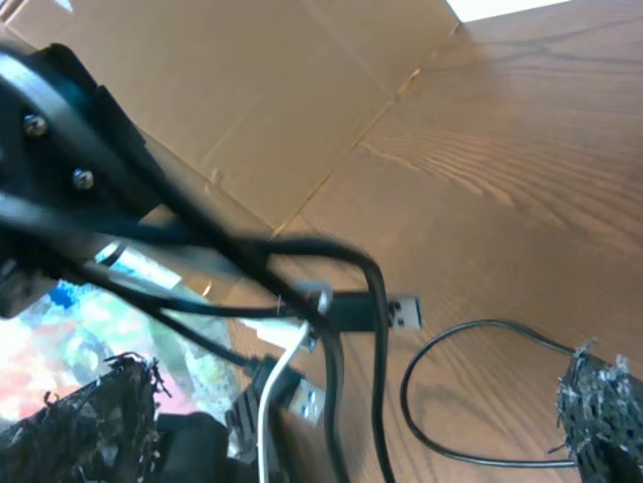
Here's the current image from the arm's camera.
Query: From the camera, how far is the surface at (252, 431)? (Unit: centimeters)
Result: About 55.8 cm
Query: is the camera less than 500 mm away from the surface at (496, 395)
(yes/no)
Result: Yes
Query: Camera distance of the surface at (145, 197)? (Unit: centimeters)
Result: About 16.0 cm
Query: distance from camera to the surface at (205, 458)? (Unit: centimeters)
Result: About 40.0 cm
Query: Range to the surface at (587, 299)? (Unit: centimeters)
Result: About 34.9 cm
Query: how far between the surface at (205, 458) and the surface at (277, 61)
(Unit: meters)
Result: About 0.705 m
